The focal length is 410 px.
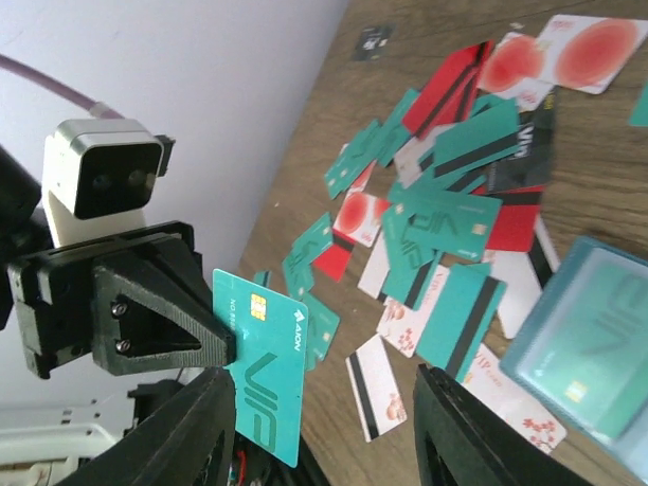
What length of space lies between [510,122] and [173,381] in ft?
1.556

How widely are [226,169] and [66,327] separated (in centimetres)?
56.5

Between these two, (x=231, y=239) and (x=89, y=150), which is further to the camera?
(x=231, y=239)

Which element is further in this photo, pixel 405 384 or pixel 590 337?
pixel 405 384

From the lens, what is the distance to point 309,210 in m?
0.588

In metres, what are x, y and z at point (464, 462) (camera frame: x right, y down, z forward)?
(0.023, 0.036, 0.068)

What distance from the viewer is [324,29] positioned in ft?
2.432

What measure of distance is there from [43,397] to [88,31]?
24.47 inches

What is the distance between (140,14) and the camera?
61.0cm

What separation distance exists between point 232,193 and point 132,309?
22.51 inches

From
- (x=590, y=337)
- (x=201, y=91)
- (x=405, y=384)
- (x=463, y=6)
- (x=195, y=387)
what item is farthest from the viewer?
(x=201, y=91)

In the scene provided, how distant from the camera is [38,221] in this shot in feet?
0.838

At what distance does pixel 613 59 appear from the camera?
0.293m

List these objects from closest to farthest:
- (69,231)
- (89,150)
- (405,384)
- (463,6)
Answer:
(89,150) → (69,231) → (405,384) → (463,6)

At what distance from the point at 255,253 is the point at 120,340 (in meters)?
0.488

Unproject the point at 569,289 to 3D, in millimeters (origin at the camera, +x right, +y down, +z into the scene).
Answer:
(153, 29, 259)

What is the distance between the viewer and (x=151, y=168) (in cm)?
21.1

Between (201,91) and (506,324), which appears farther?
(201,91)

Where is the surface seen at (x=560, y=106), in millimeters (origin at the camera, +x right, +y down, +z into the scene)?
(181, -105, 316)

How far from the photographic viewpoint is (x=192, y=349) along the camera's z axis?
0.198 metres

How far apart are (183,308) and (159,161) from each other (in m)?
0.078

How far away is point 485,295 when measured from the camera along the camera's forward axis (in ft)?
1.054

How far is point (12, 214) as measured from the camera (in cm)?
23.3
